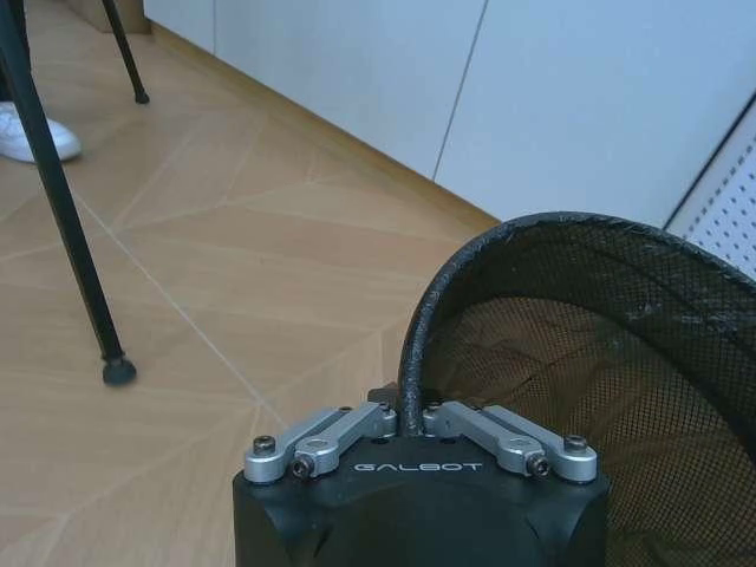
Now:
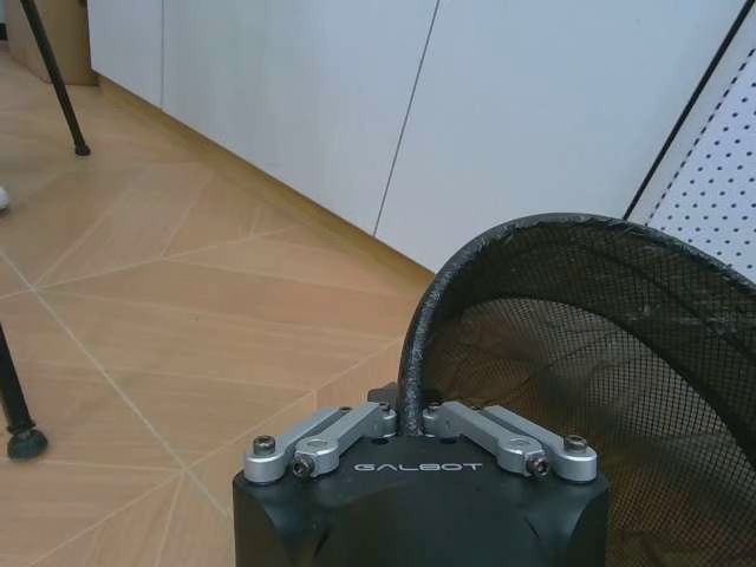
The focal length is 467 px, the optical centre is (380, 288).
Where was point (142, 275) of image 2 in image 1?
[207, 219]
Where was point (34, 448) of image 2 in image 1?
[125, 375]
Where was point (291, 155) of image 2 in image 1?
[347, 97]
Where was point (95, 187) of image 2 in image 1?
[156, 134]
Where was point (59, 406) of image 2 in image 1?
[143, 340]
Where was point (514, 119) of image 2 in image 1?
[593, 47]
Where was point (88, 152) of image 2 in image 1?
[147, 100]
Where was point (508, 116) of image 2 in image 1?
[586, 43]
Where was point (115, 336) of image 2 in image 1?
[187, 276]
